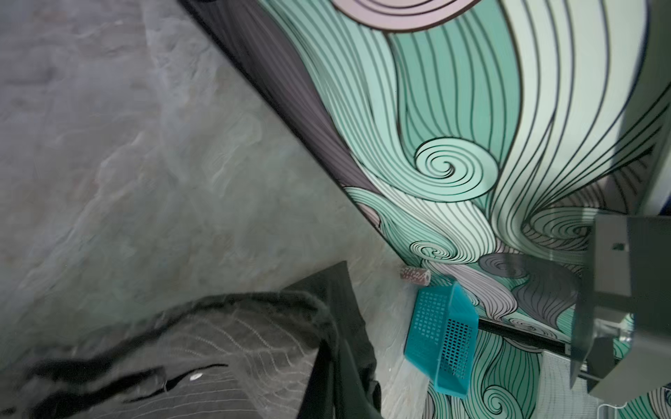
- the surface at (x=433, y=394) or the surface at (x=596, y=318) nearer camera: The surface at (x=596, y=318).
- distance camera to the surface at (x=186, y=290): 27.2 cm.
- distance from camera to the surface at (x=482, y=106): 25.5 cm.
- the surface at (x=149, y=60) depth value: 24.2 cm.
